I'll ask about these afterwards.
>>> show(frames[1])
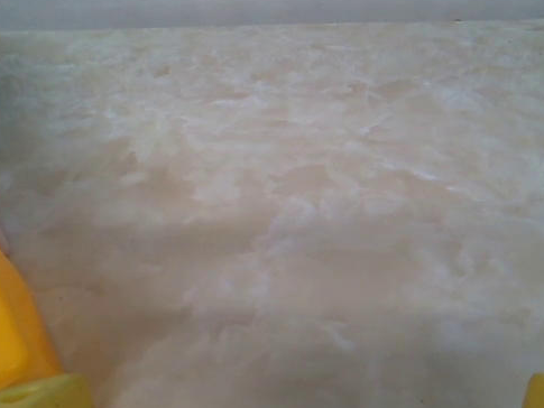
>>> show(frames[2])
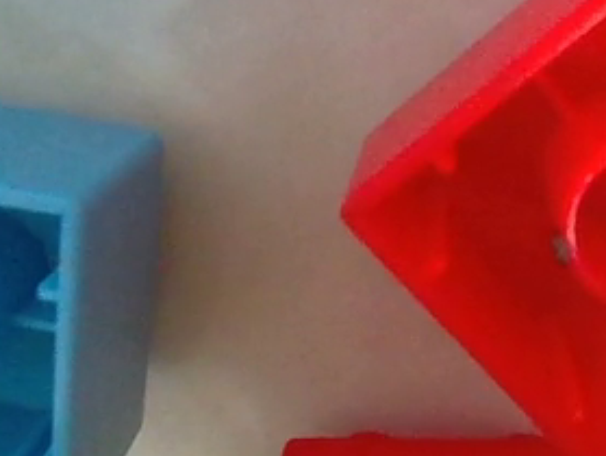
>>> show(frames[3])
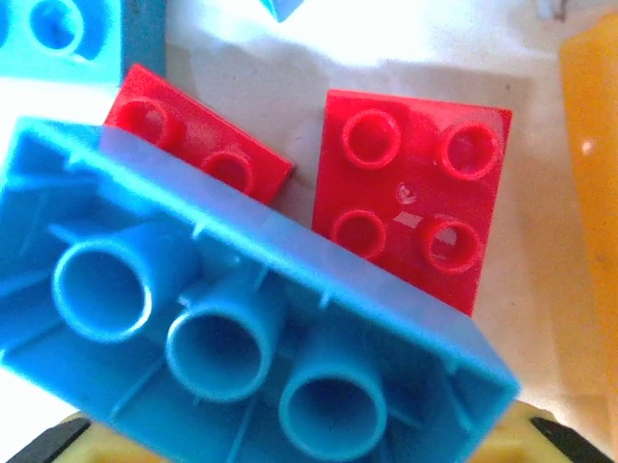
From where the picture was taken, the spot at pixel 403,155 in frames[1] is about 27.7 centimeters away.
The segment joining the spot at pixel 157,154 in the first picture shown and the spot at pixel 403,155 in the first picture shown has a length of 15.8 centimeters.
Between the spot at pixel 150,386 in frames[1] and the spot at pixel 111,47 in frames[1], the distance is 32.7 centimeters.
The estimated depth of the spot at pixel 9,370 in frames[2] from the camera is 8.4 centimeters.
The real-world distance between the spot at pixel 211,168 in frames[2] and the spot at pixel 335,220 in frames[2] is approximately 1.3 centimeters.
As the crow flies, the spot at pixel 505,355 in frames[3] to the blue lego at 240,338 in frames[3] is 7.2 centimeters.
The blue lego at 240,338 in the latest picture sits 5.4 centimeters from the camera.
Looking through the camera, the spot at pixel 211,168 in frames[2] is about 8.4 centimeters away.
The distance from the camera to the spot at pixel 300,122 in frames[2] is 8.1 centimeters.
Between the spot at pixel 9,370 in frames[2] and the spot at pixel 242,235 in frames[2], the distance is 2.5 centimeters.
